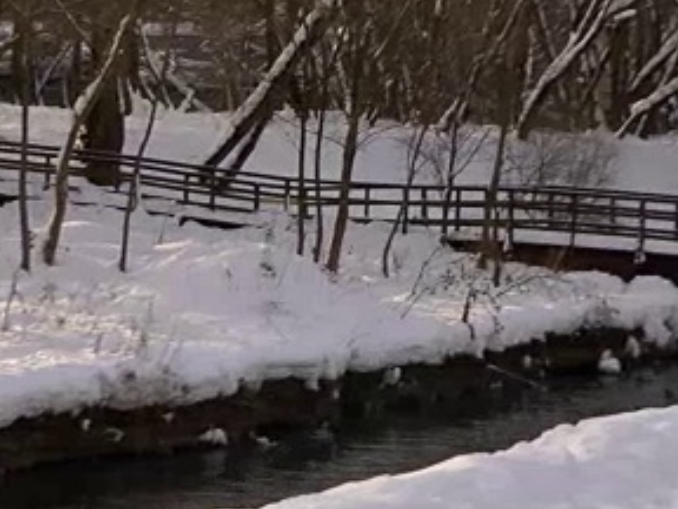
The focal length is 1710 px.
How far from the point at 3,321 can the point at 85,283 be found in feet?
11.5

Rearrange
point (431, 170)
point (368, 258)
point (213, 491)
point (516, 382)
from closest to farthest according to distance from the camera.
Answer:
point (213, 491)
point (516, 382)
point (368, 258)
point (431, 170)

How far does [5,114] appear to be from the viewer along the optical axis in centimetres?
4483

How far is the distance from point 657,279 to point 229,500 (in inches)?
653

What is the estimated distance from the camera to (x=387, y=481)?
8.73m

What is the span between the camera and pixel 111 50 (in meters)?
27.0

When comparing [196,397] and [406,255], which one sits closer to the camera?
[196,397]

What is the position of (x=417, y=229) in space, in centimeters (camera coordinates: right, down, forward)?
(160, -50, 3468)

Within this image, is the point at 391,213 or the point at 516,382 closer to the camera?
the point at 516,382

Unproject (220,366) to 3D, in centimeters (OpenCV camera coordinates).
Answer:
(-148, 139, 2134)

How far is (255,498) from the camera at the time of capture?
1768cm

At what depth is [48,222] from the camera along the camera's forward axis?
29600mm

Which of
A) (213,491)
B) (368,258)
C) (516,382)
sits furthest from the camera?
(368,258)

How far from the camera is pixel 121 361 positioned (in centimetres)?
2022

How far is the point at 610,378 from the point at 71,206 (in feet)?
35.8

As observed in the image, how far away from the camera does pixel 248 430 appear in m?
21.4

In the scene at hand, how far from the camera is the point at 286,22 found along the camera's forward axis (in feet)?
118

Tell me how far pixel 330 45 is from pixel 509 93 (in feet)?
14.0

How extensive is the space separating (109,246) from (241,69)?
1697 cm

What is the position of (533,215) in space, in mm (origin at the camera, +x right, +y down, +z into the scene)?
(4124, -825, 36279)

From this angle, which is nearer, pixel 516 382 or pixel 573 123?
pixel 516 382

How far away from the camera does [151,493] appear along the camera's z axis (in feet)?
58.9

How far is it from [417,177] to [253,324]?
17.6 metres
